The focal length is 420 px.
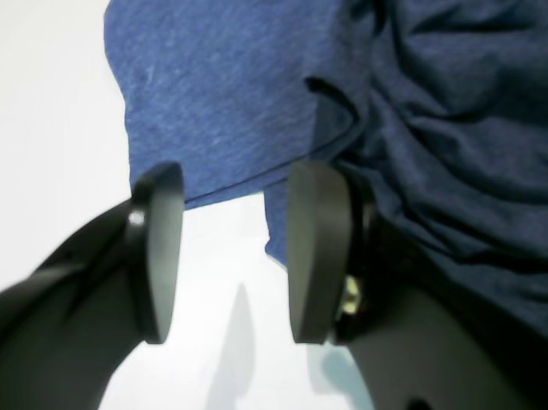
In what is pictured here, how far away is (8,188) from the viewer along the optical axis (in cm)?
25.0

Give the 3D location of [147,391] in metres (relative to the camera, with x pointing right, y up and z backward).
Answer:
(-0.061, -0.090, -0.197)

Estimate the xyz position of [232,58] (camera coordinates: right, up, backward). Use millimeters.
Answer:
(-21, 74, -214)

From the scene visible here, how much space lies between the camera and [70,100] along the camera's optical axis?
0.255 meters

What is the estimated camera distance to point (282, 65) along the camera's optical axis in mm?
205

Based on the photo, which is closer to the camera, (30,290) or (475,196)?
(30,290)

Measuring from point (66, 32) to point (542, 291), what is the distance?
29.7cm

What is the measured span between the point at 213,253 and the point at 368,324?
12.9 centimetres

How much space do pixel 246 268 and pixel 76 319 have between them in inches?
5.32

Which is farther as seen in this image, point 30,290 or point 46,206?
point 46,206

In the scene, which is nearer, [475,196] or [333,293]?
[333,293]

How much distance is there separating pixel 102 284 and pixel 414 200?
127 millimetres

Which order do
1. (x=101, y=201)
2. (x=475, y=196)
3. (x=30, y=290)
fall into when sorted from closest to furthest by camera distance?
(x=30, y=290) < (x=475, y=196) < (x=101, y=201)

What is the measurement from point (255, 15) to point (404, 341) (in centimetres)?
18.8

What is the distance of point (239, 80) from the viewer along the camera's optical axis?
0.211 metres

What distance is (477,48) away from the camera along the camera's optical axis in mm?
151

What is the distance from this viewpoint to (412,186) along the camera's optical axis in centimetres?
16.7

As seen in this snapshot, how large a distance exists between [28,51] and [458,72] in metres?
0.266

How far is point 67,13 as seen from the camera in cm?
27.5

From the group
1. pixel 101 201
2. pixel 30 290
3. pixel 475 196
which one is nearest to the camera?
pixel 30 290

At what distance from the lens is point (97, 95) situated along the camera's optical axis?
0.822ft

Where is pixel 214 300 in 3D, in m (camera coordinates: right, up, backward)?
(-0.029, -0.046, -0.202)

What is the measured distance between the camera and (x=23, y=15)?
0.285 m
